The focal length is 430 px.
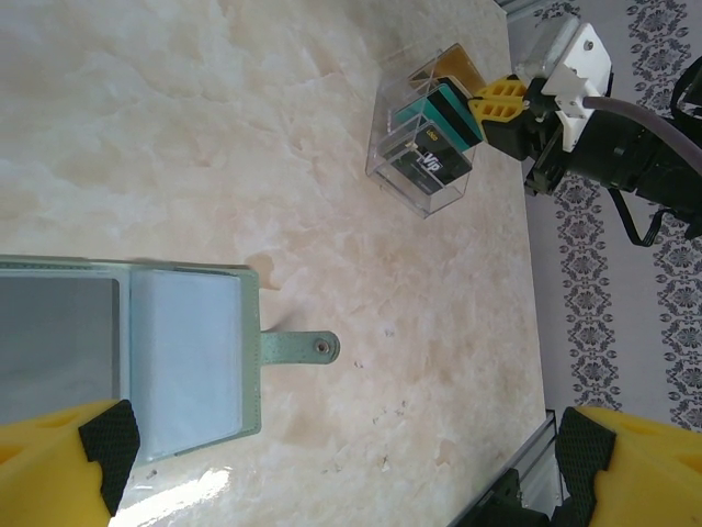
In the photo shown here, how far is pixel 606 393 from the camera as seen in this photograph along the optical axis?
70.0 cm

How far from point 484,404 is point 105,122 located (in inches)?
19.89

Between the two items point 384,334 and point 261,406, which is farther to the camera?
point 384,334

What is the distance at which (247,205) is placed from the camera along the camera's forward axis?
0.289 metres

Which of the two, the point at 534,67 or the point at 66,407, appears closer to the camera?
the point at 66,407

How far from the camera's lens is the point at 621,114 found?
0.898 feet

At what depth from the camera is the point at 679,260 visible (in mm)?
633

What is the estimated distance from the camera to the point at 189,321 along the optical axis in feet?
0.792

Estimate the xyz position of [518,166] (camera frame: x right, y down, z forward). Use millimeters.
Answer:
(293, -169, 722)

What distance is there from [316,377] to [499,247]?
405 mm

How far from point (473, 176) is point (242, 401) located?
17.35 inches

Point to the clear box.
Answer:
(423,143)

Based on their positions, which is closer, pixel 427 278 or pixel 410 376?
pixel 410 376

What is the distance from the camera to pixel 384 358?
0.391 metres

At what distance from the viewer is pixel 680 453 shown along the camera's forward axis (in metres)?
0.070

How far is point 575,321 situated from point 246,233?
2.111ft

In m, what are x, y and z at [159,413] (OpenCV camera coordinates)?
(-0.096, 0.076, 0.223)

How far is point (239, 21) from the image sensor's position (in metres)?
0.296
